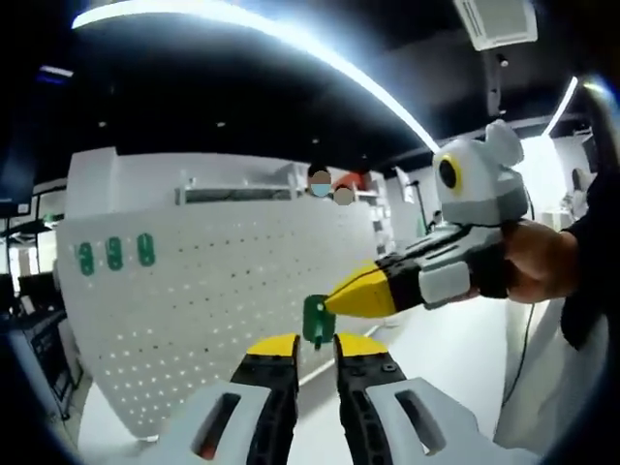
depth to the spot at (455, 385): 22cm
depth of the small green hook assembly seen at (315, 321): 13cm
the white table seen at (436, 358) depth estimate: 32cm
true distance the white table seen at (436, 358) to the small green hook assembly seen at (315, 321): 37cm
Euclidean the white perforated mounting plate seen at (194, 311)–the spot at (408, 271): 28cm
